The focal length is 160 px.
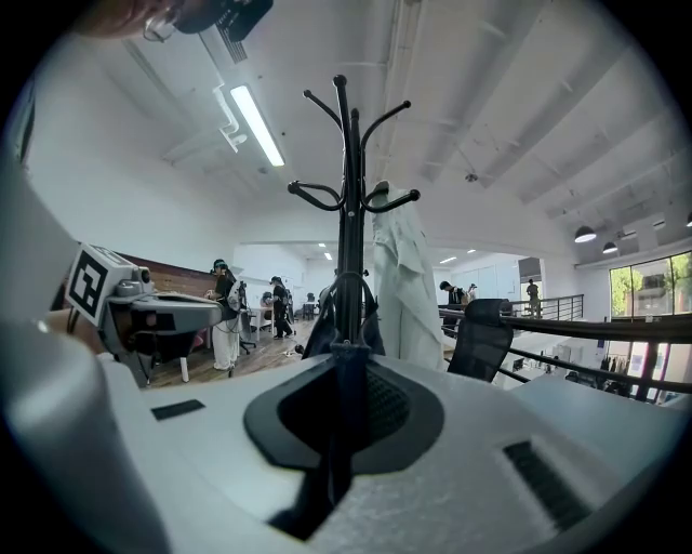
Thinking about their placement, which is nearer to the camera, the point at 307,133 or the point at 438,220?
the point at 307,133

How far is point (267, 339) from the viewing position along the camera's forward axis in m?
3.375

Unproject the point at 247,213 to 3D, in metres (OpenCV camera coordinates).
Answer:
(-2.066, -1.206, 2.934)

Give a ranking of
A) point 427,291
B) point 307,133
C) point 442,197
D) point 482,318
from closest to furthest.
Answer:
point 427,291, point 482,318, point 307,133, point 442,197

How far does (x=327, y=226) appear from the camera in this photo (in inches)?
116.53

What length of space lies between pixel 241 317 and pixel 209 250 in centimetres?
138.7

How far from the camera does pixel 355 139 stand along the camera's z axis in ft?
1.148

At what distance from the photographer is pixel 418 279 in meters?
0.328

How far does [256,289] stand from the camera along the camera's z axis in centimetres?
368.2

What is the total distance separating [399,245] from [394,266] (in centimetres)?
5.0

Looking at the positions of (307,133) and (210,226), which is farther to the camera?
(210,226)

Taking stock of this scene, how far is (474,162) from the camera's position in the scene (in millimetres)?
2155

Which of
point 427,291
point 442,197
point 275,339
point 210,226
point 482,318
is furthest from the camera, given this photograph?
point 275,339

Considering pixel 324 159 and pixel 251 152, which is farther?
pixel 324 159

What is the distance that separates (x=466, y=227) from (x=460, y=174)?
1.079 meters

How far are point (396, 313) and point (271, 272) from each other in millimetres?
4382

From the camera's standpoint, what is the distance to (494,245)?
288.4 centimetres

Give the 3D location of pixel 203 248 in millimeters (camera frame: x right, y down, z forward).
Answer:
(-2408, -404, 2194)

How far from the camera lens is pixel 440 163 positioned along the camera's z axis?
2.305 metres

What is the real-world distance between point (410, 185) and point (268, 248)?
144.89 inches

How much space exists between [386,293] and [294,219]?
3.011 meters

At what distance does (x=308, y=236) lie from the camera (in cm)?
294.5

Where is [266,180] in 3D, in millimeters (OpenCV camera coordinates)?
(-1542, -1753, 2670)
